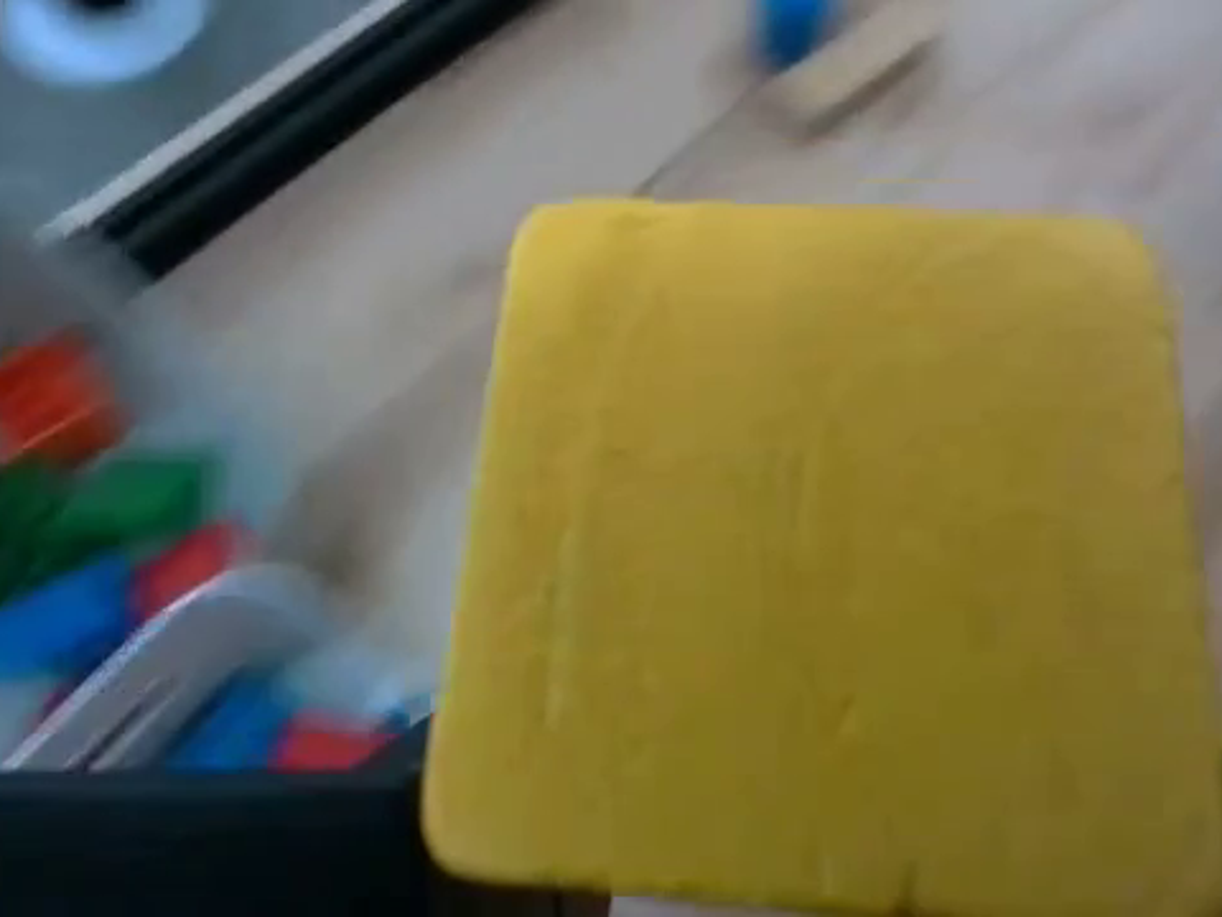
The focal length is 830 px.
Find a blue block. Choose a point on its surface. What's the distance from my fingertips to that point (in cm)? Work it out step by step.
Where the fingertips would meet: at (738, 610), depth: about 11.0 cm
Blue block: at (57, 627), depth: about 23.7 cm
Forward = object depth - fingertip depth = 23.7 - 11.0 = 12.7 cm
Right of the fingertips: about -18.5 cm
Down from the fingertips: about 2.8 cm
Distance = sqrt(forward^2 + right^2 + down^2) = sqrt(12.7^2 + (-18.5)^2 + 2.8^2) = 22.6 cm
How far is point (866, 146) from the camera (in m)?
0.346
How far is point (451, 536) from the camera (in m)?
0.288
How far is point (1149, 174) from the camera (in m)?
0.353
